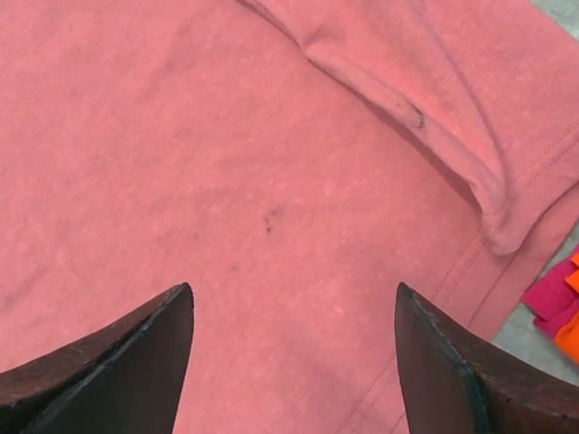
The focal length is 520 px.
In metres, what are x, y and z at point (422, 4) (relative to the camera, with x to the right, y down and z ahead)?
(0.060, -0.095, 0.233)

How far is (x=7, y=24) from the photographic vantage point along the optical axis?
25.2 cm

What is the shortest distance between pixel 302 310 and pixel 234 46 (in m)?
0.127

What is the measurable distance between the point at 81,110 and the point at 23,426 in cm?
21.2

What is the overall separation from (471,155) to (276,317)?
115mm

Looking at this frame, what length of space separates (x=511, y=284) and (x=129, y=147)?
0.190 metres

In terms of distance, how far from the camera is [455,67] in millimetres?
233

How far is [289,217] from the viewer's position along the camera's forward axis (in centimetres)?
24.4

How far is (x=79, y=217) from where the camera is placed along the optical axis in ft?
0.828

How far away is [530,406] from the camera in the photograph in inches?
2.49

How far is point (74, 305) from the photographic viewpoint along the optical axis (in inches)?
10.00

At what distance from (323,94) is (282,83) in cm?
2.0

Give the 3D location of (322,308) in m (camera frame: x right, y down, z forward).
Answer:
(0.016, 0.043, 0.244)

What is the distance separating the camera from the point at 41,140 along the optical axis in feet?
0.830

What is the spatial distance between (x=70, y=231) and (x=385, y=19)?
0.177m

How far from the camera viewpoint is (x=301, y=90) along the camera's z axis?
24.1cm

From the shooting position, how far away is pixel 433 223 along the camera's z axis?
0.238 metres

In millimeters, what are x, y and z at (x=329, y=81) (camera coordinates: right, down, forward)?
(18, -62, 240)
